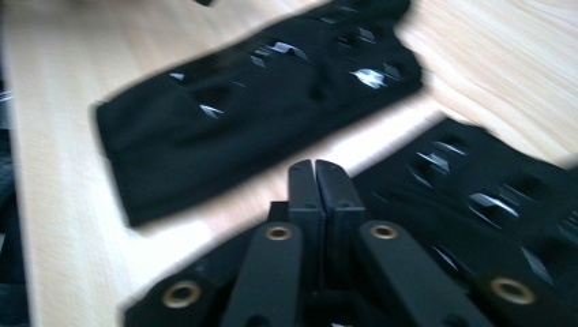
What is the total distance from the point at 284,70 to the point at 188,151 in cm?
7.2

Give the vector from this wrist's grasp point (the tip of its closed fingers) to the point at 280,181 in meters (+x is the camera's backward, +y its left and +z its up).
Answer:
(-0.040, 0.013, -0.003)

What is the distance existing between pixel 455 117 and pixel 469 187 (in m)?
0.055

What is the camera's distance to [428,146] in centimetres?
14.7

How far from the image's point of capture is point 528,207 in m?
0.115

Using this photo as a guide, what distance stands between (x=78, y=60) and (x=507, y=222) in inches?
10.57

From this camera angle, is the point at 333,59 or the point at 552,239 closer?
the point at 552,239

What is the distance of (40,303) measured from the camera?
131 millimetres

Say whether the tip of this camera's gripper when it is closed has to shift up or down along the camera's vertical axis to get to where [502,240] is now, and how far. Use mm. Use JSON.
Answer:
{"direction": "down", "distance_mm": 22}

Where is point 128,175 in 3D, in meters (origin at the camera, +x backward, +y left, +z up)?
(-0.153, 0.083, -0.006)

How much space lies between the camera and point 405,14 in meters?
0.209

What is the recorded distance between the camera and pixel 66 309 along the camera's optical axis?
128 millimetres

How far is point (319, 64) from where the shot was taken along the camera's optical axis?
176mm

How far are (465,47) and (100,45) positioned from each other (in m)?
0.254

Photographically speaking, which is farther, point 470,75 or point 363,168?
point 470,75

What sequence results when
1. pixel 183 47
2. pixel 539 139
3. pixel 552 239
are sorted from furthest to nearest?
pixel 183 47 > pixel 539 139 > pixel 552 239

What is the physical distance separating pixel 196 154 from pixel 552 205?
15.7 centimetres

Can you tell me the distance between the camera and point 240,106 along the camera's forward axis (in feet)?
0.537

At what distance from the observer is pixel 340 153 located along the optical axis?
158 millimetres

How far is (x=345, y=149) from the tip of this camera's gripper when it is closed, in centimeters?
5.4

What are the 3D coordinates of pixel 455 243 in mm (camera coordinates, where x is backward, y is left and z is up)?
(-110, -62, -30)

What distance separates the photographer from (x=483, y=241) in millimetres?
109

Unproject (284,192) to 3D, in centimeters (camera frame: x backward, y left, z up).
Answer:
(-14.9, 0.2, -1.5)

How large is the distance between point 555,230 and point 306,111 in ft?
0.383

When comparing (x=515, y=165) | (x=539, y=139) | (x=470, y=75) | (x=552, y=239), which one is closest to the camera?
(x=552, y=239)

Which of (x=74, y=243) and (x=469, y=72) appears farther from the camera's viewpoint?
(x=469, y=72)

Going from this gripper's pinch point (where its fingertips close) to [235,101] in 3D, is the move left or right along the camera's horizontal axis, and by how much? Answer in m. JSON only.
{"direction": "left", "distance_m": 0.038}
